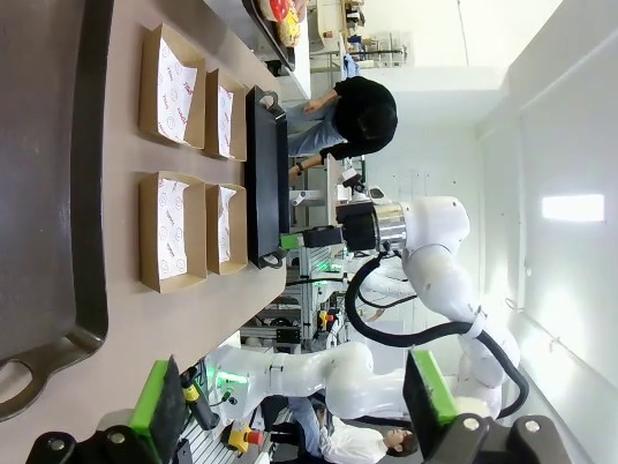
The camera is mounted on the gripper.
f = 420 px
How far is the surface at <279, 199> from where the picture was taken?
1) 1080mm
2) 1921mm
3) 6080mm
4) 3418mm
1)
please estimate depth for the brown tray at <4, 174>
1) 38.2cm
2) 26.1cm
2)
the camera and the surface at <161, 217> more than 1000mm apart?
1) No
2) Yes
1)
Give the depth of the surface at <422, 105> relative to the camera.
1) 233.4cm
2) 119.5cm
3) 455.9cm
3)
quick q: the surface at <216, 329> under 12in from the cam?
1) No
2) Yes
1)
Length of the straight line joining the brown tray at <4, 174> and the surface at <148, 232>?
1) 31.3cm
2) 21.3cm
2)
